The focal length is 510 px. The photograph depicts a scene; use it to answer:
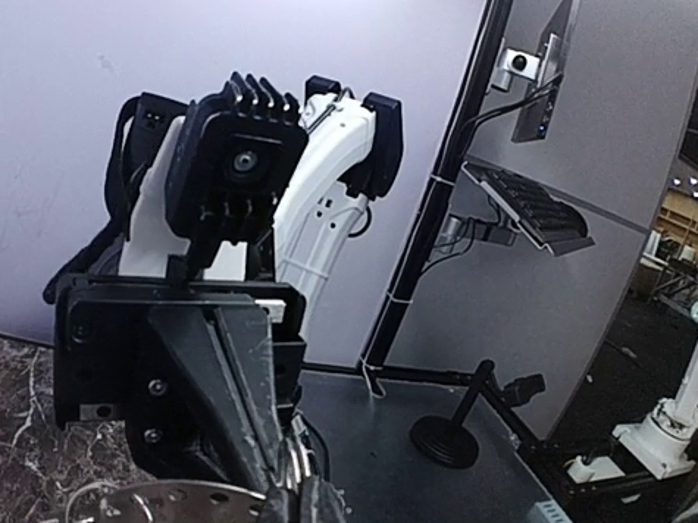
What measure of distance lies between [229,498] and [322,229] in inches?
16.28

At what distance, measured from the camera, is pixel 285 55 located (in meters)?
0.631

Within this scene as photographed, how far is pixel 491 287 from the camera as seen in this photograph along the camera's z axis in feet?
3.631

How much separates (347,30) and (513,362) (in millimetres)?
928

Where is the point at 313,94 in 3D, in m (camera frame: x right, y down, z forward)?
(-0.032, -0.158, 0.459)

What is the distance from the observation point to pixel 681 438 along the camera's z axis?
78.4cm

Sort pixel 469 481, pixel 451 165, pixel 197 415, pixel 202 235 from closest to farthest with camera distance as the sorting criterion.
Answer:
pixel 197 415
pixel 202 235
pixel 469 481
pixel 451 165

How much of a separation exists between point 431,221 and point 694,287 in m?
6.123

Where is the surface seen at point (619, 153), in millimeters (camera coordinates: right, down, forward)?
(683, -258, 1124)

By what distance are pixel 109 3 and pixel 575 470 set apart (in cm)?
98.4

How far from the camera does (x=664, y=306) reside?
5.927 metres

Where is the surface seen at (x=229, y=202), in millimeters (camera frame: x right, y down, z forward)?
(-38, -19, 156)

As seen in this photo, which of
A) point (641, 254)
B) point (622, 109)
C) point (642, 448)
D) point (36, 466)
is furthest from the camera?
point (641, 254)

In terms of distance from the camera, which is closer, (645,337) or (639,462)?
(639,462)

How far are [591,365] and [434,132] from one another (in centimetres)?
104.6

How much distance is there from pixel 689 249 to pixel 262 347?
6772 millimetres

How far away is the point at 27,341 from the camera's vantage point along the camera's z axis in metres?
0.591

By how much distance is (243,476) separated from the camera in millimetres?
124

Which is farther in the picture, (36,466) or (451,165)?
(451,165)

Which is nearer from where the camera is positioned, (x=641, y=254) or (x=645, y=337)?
(x=641, y=254)

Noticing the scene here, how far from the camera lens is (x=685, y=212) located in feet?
17.602

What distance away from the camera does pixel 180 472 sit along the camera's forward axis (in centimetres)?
15.1

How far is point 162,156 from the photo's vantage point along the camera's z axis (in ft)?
0.524
